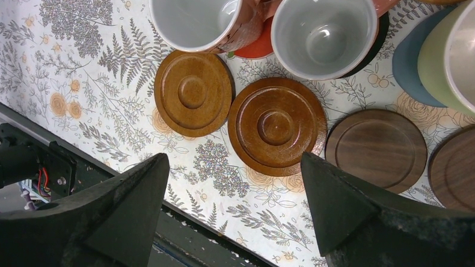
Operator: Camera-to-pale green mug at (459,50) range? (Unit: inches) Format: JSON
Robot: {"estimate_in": 8.5}
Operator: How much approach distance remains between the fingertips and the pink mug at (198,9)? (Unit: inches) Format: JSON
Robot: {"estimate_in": 6.2}
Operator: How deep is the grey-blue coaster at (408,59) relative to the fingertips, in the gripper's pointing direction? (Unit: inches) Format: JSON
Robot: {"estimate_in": 4.5}
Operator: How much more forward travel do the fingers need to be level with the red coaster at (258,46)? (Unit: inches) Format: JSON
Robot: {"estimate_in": 6.5}
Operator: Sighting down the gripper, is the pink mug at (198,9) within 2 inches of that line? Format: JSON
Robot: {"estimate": true}
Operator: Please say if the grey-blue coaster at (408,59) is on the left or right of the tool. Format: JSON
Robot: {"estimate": "right"}
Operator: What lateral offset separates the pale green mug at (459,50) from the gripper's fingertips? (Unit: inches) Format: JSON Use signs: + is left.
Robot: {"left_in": -7.4}
